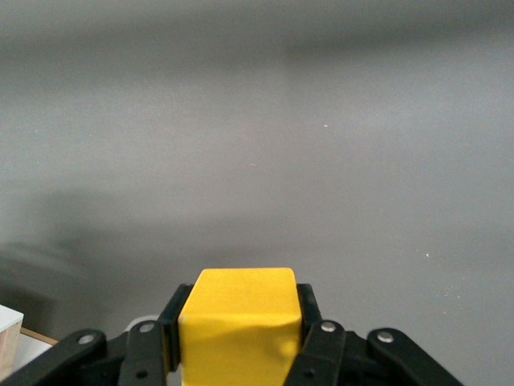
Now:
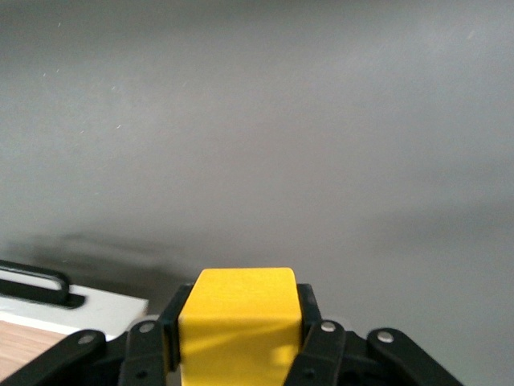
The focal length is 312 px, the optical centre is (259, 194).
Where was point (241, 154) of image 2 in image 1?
[131, 201]
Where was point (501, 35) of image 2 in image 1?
[352, 131]
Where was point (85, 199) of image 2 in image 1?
[9, 218]
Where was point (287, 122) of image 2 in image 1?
[168, 180]
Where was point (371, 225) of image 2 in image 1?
hidden
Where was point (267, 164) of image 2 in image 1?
[151, 212]
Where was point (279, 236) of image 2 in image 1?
[159, 274]
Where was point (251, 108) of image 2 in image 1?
[140, 165]
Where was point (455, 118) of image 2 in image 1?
[311, 197]
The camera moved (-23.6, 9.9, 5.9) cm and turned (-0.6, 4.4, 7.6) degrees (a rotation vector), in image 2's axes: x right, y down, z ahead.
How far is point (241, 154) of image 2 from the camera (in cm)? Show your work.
Match in image 1: (131, 201)
Lens distortion: small
Without the rotation = (131, 201) rotated by (0.6, -4.4, -7.6) degrees = (104, 217)
Parallax in x = 104 − 241 = -137 px
Pixels from centre = 104 − 259 = -155 px
Depth = (focal length × move right − pixels from centre × move ahead) ÷ parallax = (312 × (-23.6) − (-155) × 5.9) ÷ (-137) = (-7363.2 − (-914.5)) ÷ (-137) = -6448.7 ÷ (-137) = 47.1 cm
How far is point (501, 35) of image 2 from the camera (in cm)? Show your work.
Match in image 1: (352, 131)
Lens distortion: small
Without the rotation = (352, 131) rotated by (0.6, -4.4, -7.6) degrees = (318, 119)
Parallax in x = 318 − 501 = -183 px
Pixels from centre = 318 − 259 = 59 px
Depth = (focal length × move right − pixels from centre × move ahead) ÷ parallax = (312 × (-23.6) − 59 × 5.9) ÷ (-183) = (-7363.2 − 348.1) ÷ (-183) = -7711.3 ÷ (-183) = 42.1 cm
